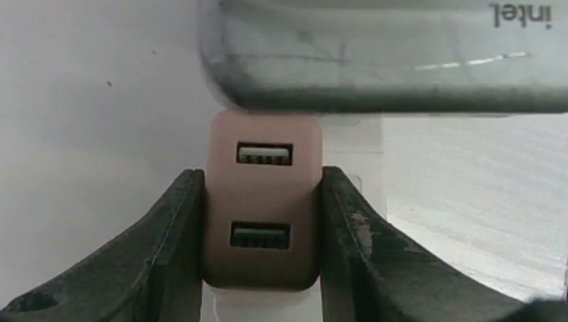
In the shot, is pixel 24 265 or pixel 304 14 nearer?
pixel 304 14

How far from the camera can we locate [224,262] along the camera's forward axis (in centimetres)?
13.0

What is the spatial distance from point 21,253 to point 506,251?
161mm

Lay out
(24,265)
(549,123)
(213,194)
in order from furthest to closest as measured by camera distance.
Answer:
(549,123) → (24,265) → (213,194)

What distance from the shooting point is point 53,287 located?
0.080m

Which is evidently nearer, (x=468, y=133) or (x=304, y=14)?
(x=304, y=14)

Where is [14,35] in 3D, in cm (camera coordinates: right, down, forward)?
(-10.5, -4.9, 22.7)

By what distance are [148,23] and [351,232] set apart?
0.515 feet

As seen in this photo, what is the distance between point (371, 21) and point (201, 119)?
144mm

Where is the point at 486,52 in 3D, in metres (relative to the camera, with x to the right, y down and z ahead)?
(0.027, -0.015, 0.080)

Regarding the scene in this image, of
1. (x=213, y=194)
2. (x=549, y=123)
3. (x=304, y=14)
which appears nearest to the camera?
(x=304, y=14)

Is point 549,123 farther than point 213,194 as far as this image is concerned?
Yes

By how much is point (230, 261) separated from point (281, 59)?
0.063 metres

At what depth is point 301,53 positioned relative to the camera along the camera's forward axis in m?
0.078

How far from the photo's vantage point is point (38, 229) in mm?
203

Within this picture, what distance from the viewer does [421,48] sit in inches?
3.14

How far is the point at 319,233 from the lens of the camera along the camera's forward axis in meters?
0.133

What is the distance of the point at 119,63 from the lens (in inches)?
8.81

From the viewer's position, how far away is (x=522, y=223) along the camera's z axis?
20.8 cm

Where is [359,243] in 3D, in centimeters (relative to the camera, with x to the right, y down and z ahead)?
(1.2, 1.3, 9.8)

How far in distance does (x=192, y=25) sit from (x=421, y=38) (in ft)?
0.535

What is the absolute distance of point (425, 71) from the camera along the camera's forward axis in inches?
3.13

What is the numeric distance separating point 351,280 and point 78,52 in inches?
6.87
